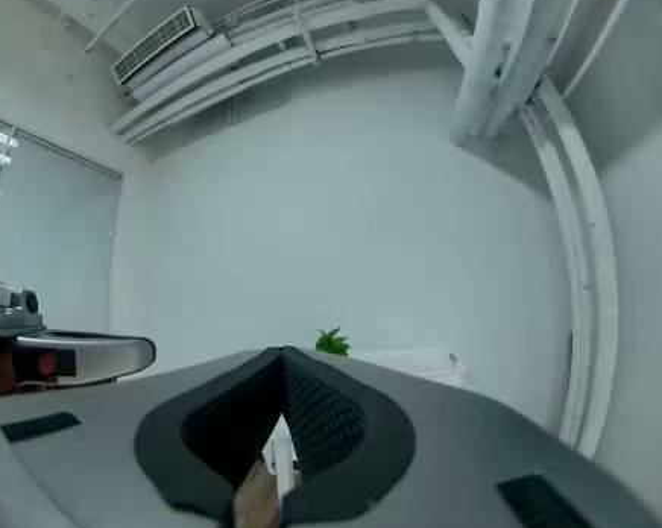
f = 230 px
Say the depth of the point at (119,106). Measure in cm. No need to be exact. Spell it out. Answer: One hundred thirty-two centimetres.
Is the point at (377,258) at less than 100 centimetres from the camera? Reply YES or NO. Answer: NO.
which one is more distant the point at (290,293) or the point at (213,117) Answer: The point at (213,117).
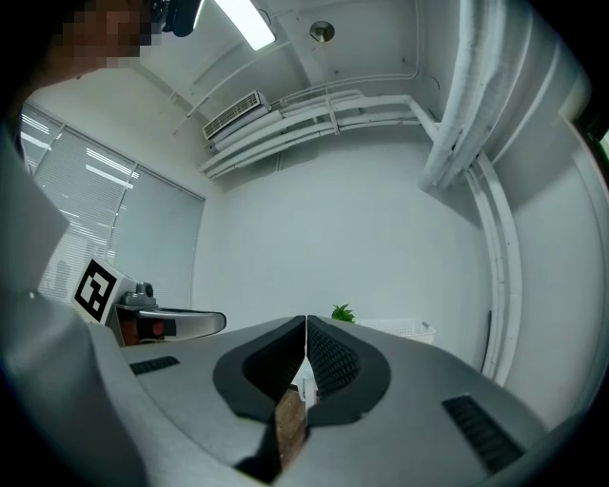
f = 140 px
Say the depth of the point at (180,200). Measure in cm. No need to be exact. Spell it out. Answer: One hundred fifty centimetres.
Is the point at (345,301) at less than 50 centimetres from the camera? Reply YES or NO. Answer: NO.
which one is more distant the point at (248,208) or the point at (368,310) Answer: The point at (248,208).
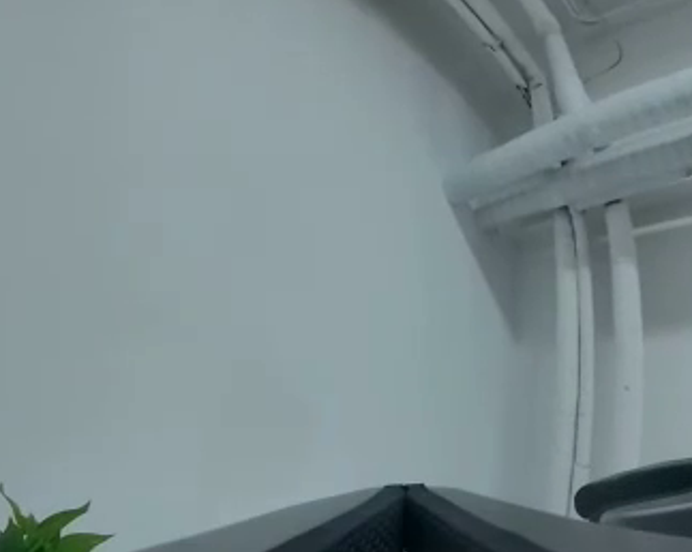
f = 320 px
Say the depth of the point at (476,478). Measure in cm. No need to be exact. Spell it out. Answer: Ninety-five centimetres.
Is the point at (309,281) at less than 170 centimetres from the camera? Reply YES or NO. Answer: YES.
which one is more distant the point at (450,48) or the point at (313,142) Answer: The point at (450,48).
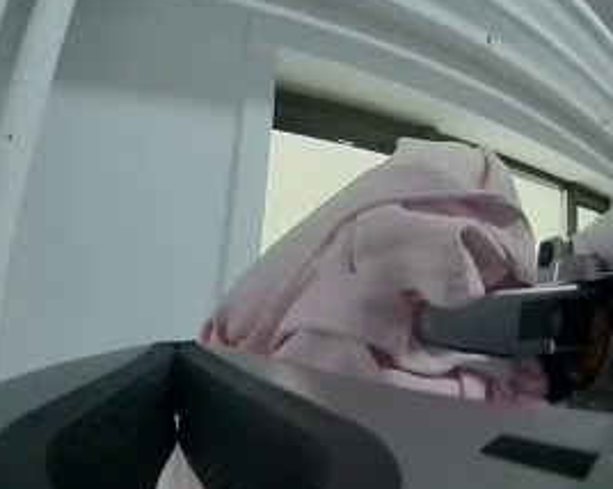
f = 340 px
Say the depth of the point at (62,300). Measure in cm. No need to be exact. Spell it out. Answer: Seventy-four centimetres.
Is the point at (3,170) at less than 20 centimetres from the camera? Reply YES or NO. Answer: NO.
which one is more distant the point at (21,158) or the point at (216,183) Answer: The point at (216,183).
